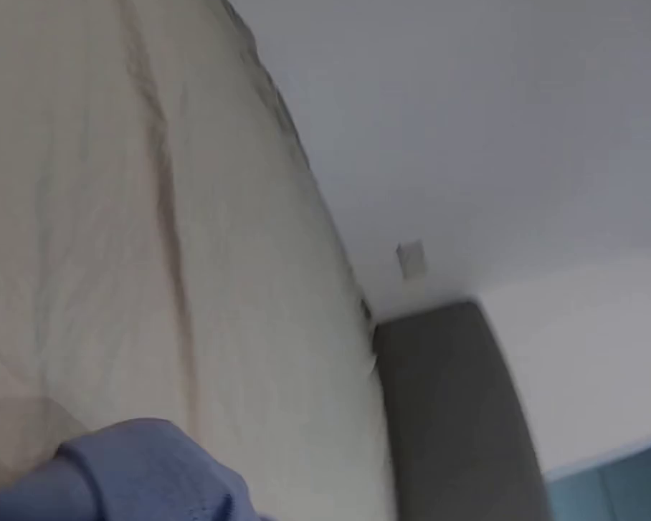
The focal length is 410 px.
For this image, determine the depth of the spot at 421,34. (in feet) Use a full sentence.
=> The range from the camera to the spot at 421,34 is 4.0 feet.
What distance separates the spot at 457,274 from the camera (feet)? Use a full sentence.
=> The range from the camera to the spot at 457,274 is 5.6 feet.
Is the spot at 340,213 more distant from the camera than 3 feet? Yes or no?
=> Yes
Estimate, in the real 3D scene, the distance from the spot at 424,370 to the spot at 427,184. (in feet) Use a full sentence.
=> A straight line from the spot at 424,370 to the spot at 427,184 would be 2.2 feet long.
What's the camera depth reading for the spot at 452,324 (feet)? Use a full sentence.
=> Relative to the camera, the spot at 452,324 sits at a depth of 5.5 feet.
distance camera the spot at 373,135
(in feet) Use a full sentence.
=> The spot at 373,135 sits 4.5 feet from the camera.
Let me check the distance from the spot at 340,213 to the spot at 373,135. (in feet) Use a full sentence.
=> The straight-line distance between the spot at 340,213 and the spot at 373,135 is 1.0 feet.
Check whether the distance from the camera to the spot at 427,184 exceeds 3 feet. Yes or no?
=> Yes
